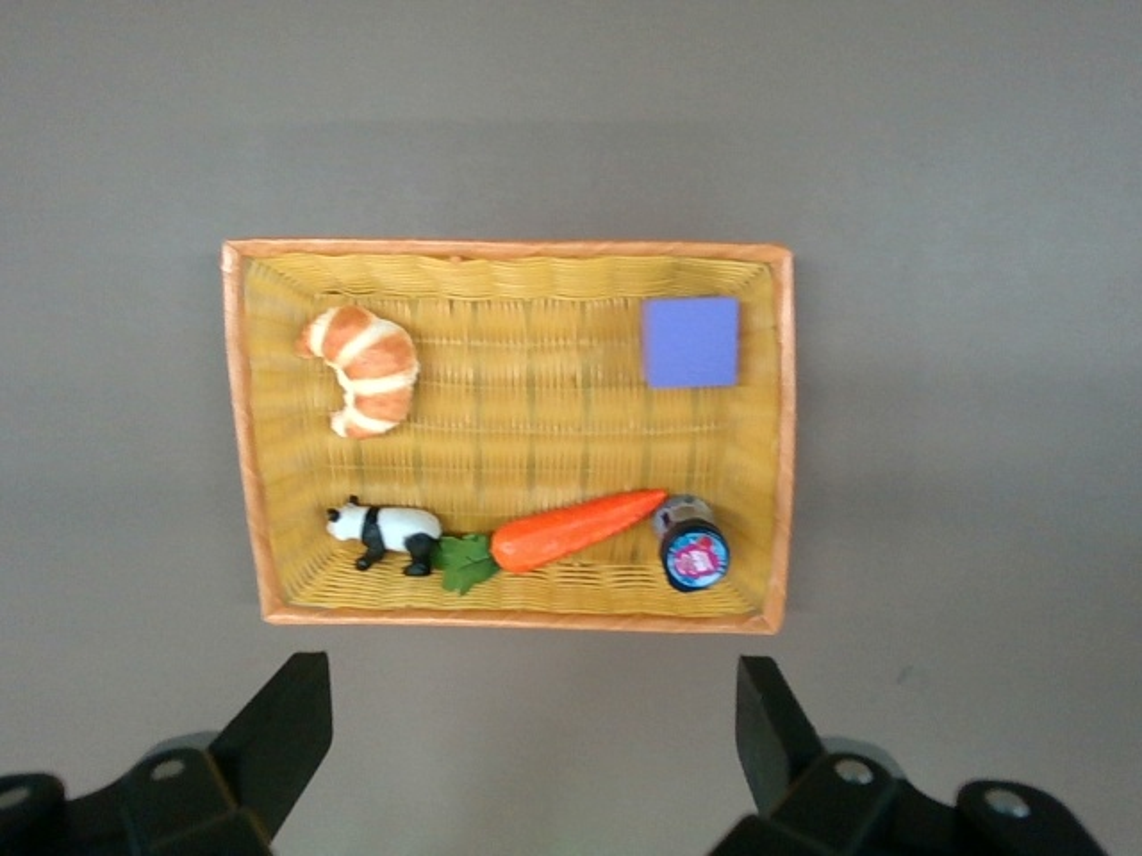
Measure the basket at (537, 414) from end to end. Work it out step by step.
Actual size ≈ 39.9 cm
Endpoints: (238, 433), (793, 438)
Apparent size = √((793 - 238)² + (438 - 433)²) = 555 px
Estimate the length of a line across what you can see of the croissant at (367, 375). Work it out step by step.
Actual size ≈ 9.6 cm
Endpoints: (338, 308), (391, 428)
Apparent size = √((391 - 338)² + (428 - 308)²) = 131 px
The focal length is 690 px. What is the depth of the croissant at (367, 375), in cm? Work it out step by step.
Depth = focal length × actual size / apparent size = 690 × 9.6 / 131 = 50.6 cm
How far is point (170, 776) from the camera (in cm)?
10.3
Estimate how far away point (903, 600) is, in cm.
57.9
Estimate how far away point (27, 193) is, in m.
0.531
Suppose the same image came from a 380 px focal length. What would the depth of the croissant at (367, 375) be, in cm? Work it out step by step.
Depth = focal length × actual size / apparent size = 380 × 9.6 / 131 = 27.8 cm
